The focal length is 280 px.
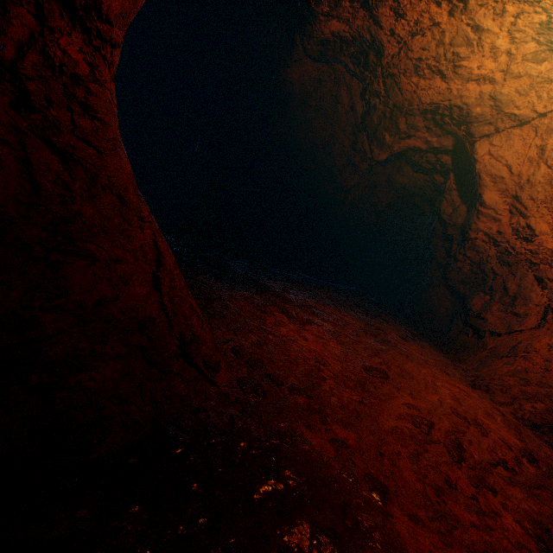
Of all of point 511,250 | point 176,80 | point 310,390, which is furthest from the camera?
point 176,80

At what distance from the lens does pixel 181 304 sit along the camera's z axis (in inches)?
65.2

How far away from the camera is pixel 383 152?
6109 mm

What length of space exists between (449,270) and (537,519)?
16.5 ft

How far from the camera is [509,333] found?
13.5 feet

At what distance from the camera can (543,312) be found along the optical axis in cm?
392

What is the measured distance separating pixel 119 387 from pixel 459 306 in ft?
20.5

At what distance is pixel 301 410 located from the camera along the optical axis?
68.5 inches

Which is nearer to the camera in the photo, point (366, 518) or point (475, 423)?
point (366, 518)

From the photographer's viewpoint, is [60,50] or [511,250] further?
[511,250]

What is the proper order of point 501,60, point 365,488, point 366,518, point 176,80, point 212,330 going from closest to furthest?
point 366,518
point 365,488
point 212,330
point 501,60
point 176,80

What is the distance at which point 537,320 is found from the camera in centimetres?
389

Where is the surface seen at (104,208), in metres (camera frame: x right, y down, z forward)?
(-0.90, -0.36, 1.46)

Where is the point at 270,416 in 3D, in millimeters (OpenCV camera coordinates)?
(-36, 778, 1531)

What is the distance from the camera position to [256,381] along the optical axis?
1791mm

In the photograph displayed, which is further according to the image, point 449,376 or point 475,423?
point 449,376

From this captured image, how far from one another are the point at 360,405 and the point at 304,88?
6.36 metres

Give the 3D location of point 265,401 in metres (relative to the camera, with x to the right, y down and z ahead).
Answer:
(-0.06, 0.74, 1.64)

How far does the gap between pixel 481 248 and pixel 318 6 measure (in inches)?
202

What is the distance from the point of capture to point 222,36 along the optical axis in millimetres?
5824

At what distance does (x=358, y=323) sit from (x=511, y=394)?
1942 mm

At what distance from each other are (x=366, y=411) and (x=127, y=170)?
2.24 metres

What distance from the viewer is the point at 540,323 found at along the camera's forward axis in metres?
3.80
